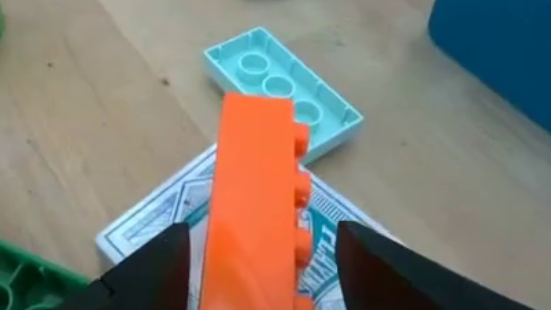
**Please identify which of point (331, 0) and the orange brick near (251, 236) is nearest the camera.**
orange brick near (251, 236)

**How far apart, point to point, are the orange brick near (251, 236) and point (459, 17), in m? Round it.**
0.16

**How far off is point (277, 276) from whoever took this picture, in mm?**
91

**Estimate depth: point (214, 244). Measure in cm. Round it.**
9

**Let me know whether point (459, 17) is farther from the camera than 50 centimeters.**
no

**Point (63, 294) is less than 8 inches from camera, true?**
yes

